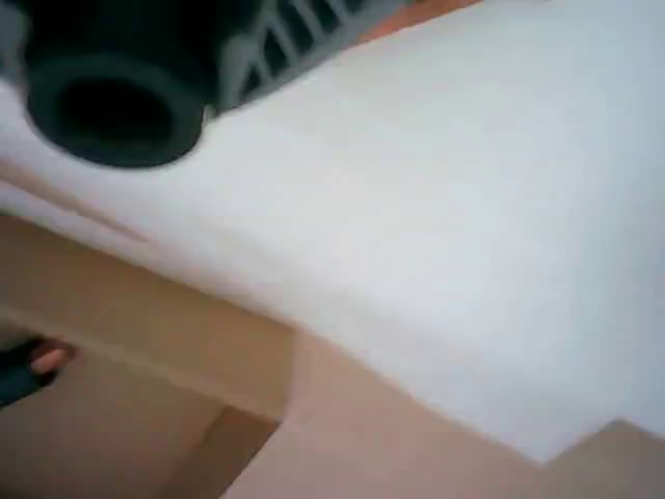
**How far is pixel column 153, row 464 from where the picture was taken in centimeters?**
Its depth is about 23.6 cm.

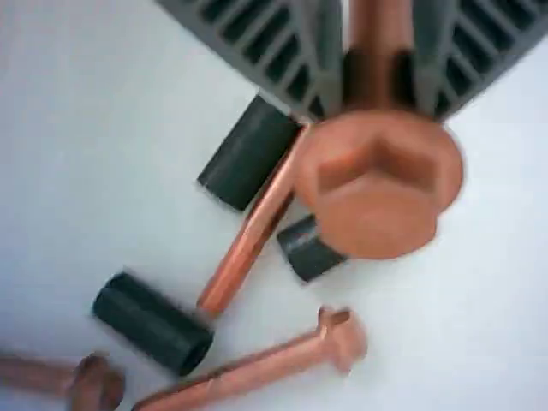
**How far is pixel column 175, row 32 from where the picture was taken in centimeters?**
Its depth is about 24.2 cm.

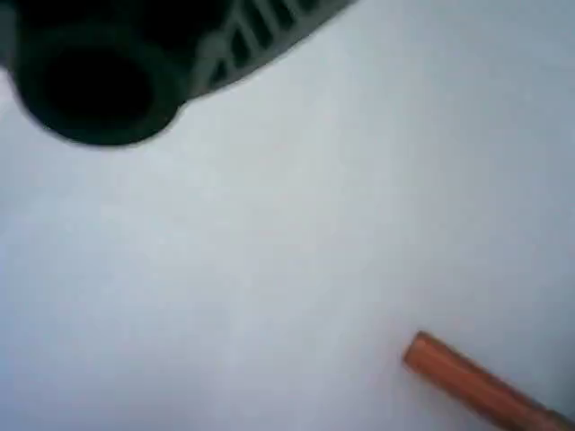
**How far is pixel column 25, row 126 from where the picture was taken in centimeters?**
Its depth is about 19.7 cm.

